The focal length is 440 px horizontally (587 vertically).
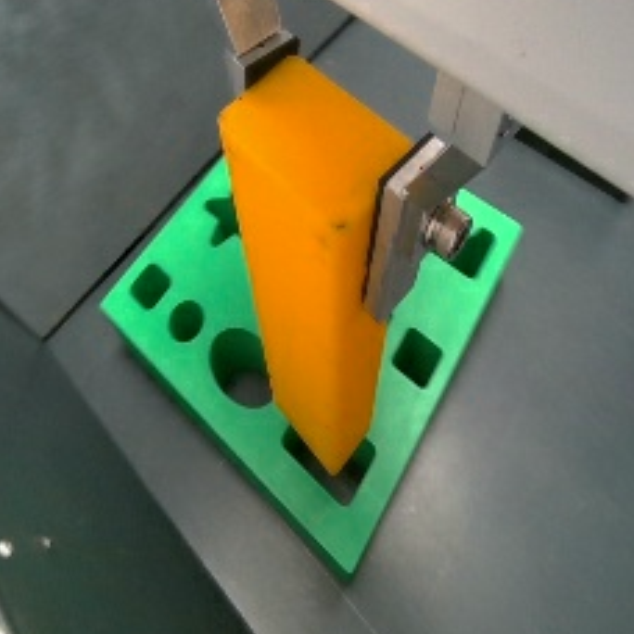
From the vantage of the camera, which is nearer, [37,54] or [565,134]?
[565,134]

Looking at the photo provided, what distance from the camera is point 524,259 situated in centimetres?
38.3

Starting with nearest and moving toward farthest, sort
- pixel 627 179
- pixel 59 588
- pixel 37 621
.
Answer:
pixel 627 179 → pixel 37 621 → pixel 59 588

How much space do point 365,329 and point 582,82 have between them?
0.099 metres

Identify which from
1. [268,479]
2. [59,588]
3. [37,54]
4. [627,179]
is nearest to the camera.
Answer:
[627,179]

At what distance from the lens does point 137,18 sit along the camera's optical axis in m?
0.388

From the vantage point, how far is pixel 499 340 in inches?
13.94

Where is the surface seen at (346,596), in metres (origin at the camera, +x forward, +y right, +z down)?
(0.285, 0.019, 0.137)

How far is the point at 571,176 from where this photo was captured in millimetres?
418

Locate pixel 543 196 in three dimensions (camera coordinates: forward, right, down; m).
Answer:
(0.410, 0.209, -0.084)

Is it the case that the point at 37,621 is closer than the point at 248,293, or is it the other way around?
the point at 37,621

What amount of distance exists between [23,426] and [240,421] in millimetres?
131

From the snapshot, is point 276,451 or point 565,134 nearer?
point 565,134

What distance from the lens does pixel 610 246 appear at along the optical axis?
15.20 inches

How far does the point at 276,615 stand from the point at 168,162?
1.027ft

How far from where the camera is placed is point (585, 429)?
0.324 meters

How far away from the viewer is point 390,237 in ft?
0.367

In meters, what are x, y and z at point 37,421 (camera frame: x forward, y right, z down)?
(0.267, -0.178, 0.050)

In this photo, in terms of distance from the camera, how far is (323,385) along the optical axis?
0.168m

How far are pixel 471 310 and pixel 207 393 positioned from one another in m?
0.187

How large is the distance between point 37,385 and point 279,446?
181 millimetres

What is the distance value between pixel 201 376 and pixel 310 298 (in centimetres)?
17.8

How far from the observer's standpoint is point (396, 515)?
0.304 metres
